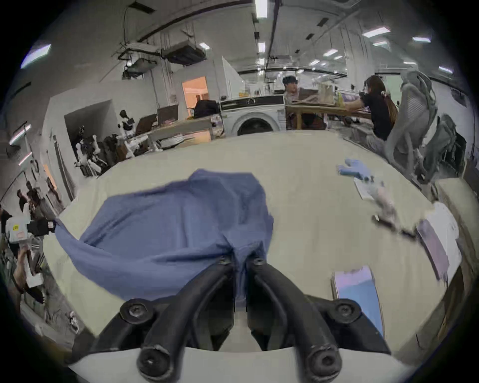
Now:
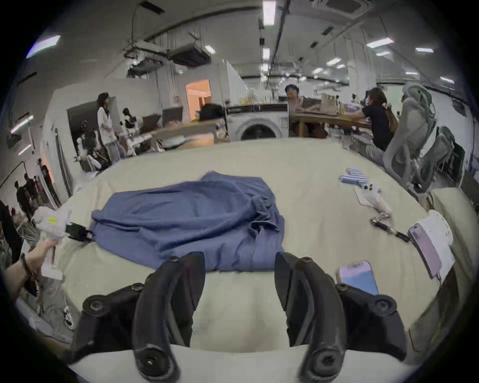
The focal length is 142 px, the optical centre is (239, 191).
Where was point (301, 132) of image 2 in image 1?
[299, 124]
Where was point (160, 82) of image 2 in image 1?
[156, 82]
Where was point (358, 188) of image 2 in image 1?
[358, 181]
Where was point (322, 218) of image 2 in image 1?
[317, 216]
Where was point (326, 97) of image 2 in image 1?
[322, 86]
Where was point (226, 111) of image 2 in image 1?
[221, 106]
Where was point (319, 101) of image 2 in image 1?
[315, 91]
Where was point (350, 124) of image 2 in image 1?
[350, 114]
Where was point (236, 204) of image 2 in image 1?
[223, 202]
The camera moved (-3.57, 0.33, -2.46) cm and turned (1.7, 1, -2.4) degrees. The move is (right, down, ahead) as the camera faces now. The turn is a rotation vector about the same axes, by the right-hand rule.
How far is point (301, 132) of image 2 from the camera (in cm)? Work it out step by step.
In image 1: (299, 124)
Lens distortion: too large to triangulate
Depth by eye ≈ 123.0 cm
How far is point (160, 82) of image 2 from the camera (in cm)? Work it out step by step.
In image 1: (156, 82)
Lens distortion: too large to triangulate
Depth by eye ≈ 414.6 cm
